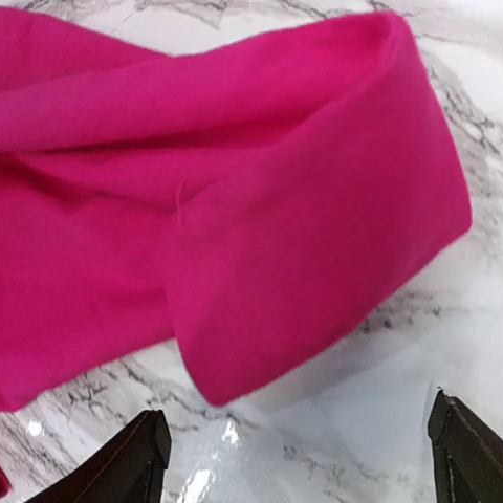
the garment at (230, 199) vertical misalignment, end effector frame	up by 5.5 centimetres
fingertip plane to the garment at (230, 199)	3.8 centimetres
the garment at (230, 199) horizontal offset from tool tip	left by 1.8 centimetres
